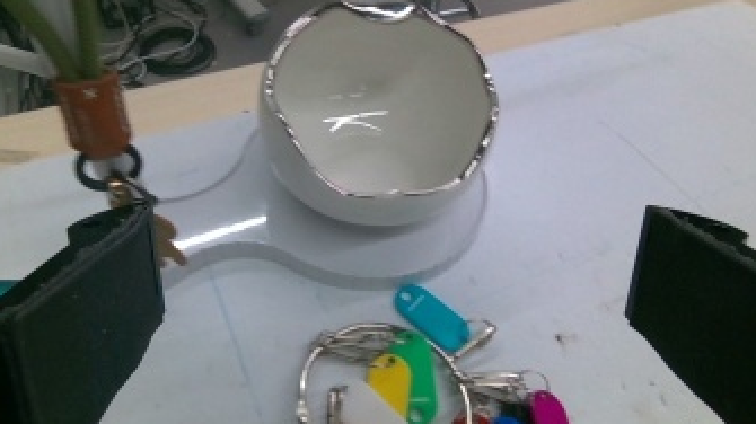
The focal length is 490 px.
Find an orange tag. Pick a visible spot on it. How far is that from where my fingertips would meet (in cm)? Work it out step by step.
Where the fingertips would meet: pixel (387, 228), depth ≈ 11.4 cm
Orange tag: pixel (91, 98), depth ≈ 18.3 cm
Ahead = object depth - fingertip depth = 18.3 - 11.4 = 6.9 cm
Right of the fingertips ≈ -10.5 cm
Down from the fingertips ≈ -4.4 cm
Straight-line distance = sqrt(ahead^2 + right^2 + down^2) = sqrt(6.9^2 + (-10.5)^2 + (-4.4)^2) = 13.3 cm
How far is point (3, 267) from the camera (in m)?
0.28
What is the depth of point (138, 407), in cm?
23.9
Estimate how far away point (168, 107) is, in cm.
40.4
